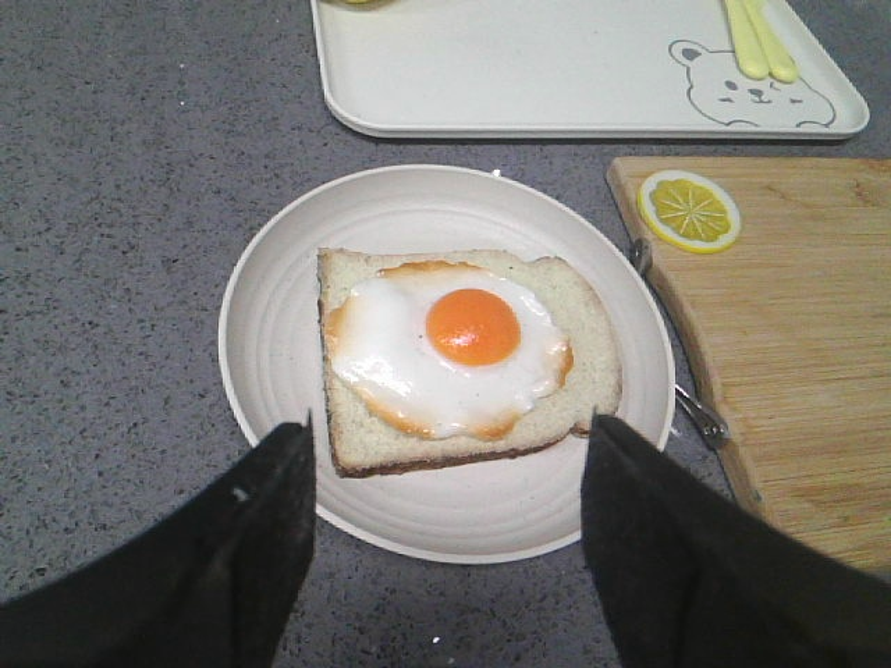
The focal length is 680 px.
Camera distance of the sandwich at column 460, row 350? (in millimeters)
292 millimeters

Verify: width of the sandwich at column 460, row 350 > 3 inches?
yes

